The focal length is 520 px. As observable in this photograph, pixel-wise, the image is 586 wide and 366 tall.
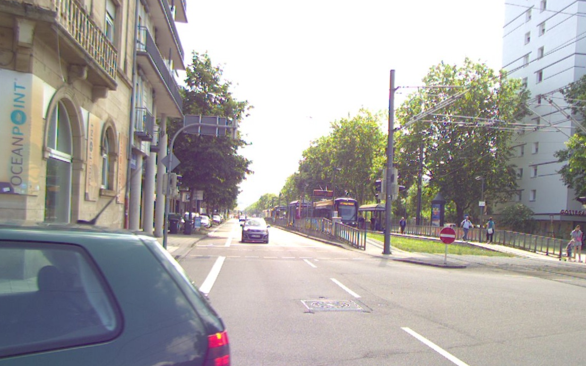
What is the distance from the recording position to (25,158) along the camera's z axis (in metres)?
9.95

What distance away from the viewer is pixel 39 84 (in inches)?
416

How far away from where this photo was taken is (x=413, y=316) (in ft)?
26.6

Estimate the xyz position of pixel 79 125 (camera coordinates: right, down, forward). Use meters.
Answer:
(-5.36, -1.36, 13.24)

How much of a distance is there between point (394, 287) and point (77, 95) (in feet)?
29.1

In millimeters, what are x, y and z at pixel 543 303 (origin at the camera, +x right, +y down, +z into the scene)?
(4746, 2194, 9802)

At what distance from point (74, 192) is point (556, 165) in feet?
188

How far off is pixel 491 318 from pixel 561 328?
3.36ft

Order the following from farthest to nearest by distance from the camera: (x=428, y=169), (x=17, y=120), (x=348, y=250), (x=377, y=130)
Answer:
(x=377, y=130), (x=428, y=169), (x=348, y=250), (x=17, y=120)

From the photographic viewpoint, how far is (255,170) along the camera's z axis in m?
42.5

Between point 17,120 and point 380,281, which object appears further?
point 380,281

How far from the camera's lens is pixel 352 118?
254 ft

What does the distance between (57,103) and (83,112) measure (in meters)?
1.07

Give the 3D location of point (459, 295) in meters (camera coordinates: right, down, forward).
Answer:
(3.41, 2.20, 10.55)

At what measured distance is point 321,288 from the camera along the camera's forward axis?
1106cm

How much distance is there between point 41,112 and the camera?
10.7m

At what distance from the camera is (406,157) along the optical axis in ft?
227

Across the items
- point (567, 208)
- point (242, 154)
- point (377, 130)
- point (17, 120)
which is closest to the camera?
point (17, 120)

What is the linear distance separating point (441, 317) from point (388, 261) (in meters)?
9.76

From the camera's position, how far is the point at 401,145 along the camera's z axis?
68.2m

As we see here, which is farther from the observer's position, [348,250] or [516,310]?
[348,250]

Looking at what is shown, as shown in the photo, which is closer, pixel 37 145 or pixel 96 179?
pixel 37 145

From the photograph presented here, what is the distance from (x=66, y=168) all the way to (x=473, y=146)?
5721 centimetres
